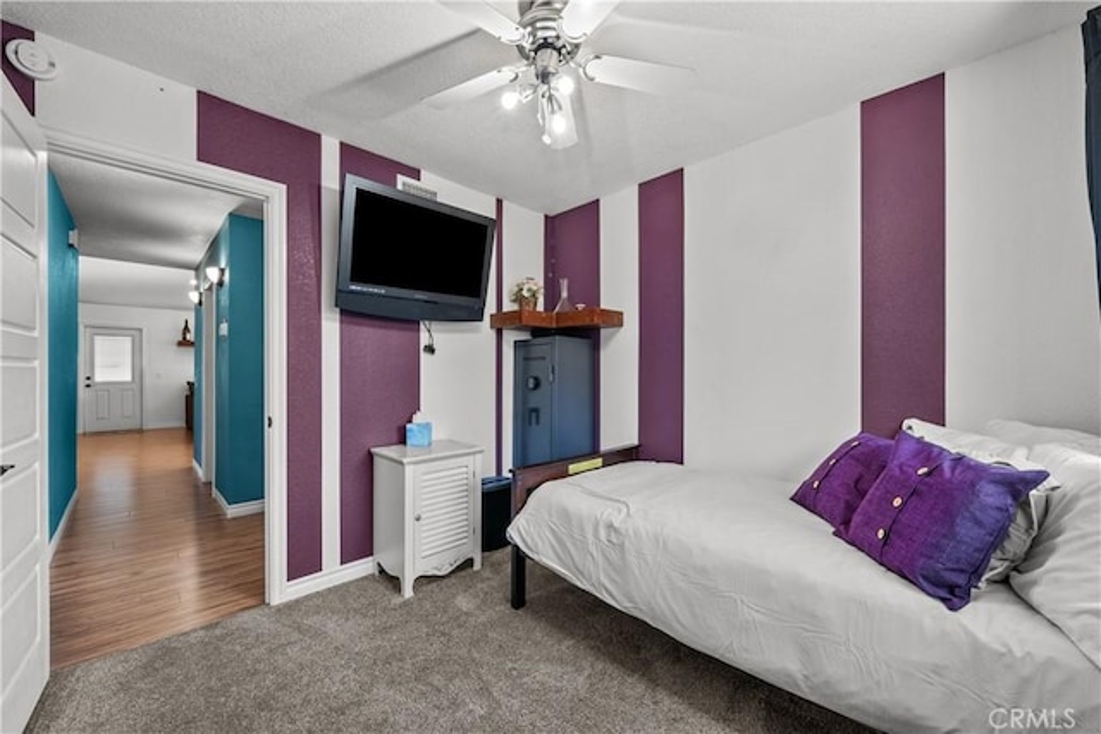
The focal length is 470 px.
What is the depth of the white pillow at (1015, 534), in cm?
124.0
